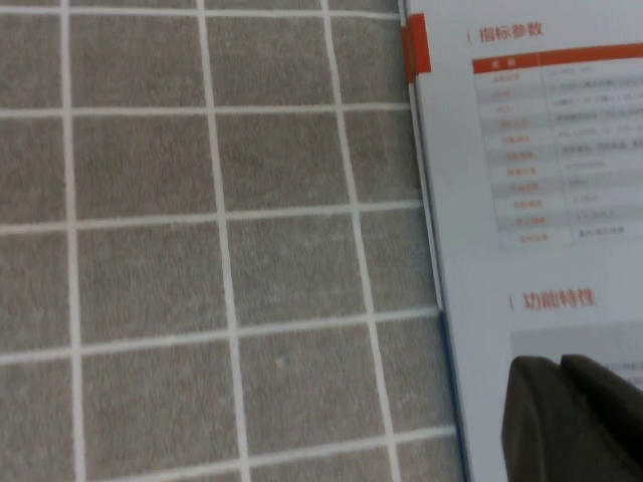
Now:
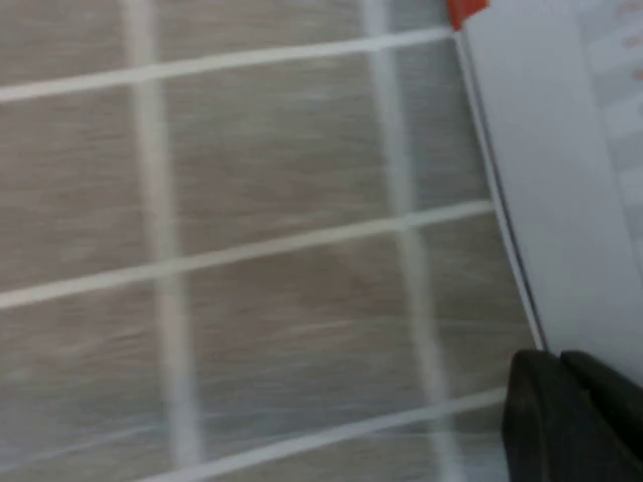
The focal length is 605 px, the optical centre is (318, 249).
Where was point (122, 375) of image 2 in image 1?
[340, 274]
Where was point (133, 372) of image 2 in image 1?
[345, 273]
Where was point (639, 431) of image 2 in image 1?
on the gripper
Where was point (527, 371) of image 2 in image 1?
on the gripper
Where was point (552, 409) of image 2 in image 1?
on the gripper
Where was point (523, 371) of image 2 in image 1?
on the gripper
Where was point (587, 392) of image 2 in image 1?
on the gripper
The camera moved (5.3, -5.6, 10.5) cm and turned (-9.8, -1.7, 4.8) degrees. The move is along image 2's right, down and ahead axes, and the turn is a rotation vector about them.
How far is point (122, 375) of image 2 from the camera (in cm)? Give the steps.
Match in image 1: (340, 274)
Lens distortion: small
Corrected for the turn = (340, 274) rotated by (9.8, 1.7, -4.8) degrees = (356, 167)
Shift in x = 356 − 122 = 234 px
Pixels from centre = 356 − 318 = 38 px
Depth = (focal length × move right − pixels from centre × move ahead) / shift = (605 × 5.3 − 38 × 10.5) / 234 = (3206.5 − 399) / 234 = 2807.5 / 234 = 12.0 cm
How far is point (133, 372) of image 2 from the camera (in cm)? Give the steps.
Match in image 1: (345, 273)
Lens distortion: small
Corrected for the turn = (345, 273) rotated by (9.8, 1.7, -4.8) degrees = (361, 166)
Shift in x = 361 − 133 = 228 px
Pixels from centre = 361 − 318 = 43 px
Depth = (focal length × move right − pixels from centre × move ahead) / shift = (605 × 5.3 − 43 × 10.5) / 228 = (3206.5 − 451.5) / 228 = 2755 / 228 = 12.1 cm
